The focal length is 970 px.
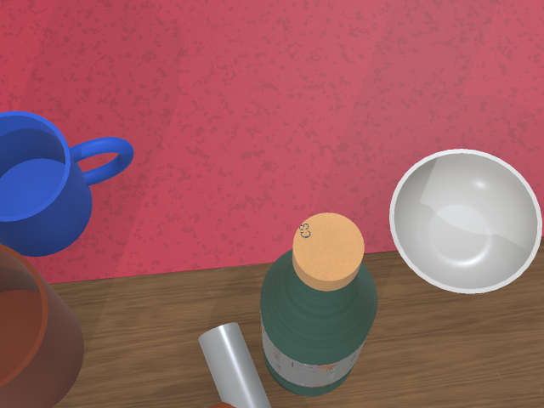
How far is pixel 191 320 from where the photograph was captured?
63.0 centimetres

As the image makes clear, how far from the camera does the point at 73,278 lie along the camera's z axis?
0.638 meters

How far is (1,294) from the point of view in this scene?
63.0 centimetres

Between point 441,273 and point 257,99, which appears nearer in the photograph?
point 441,273

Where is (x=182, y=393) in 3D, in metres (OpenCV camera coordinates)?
(-0.057, 0.120, 0.614)

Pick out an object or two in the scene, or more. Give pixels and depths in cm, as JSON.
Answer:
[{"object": "bottle", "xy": [317, 307], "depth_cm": 44.4}]

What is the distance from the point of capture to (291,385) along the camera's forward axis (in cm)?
58.8

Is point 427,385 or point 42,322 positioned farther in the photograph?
point 427,385

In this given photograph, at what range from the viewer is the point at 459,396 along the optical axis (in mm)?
613

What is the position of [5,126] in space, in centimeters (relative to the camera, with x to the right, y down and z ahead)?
(-16.7, -4.9, 60.7)

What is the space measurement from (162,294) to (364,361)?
0.139 meters

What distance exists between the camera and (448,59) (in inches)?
27.21

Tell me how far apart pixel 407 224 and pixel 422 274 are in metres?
0.044

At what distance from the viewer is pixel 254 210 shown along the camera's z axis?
654 mm

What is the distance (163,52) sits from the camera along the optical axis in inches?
27.30

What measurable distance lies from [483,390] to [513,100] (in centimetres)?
20.6

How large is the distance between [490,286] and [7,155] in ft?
1.071

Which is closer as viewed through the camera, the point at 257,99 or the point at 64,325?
the point at 64,325
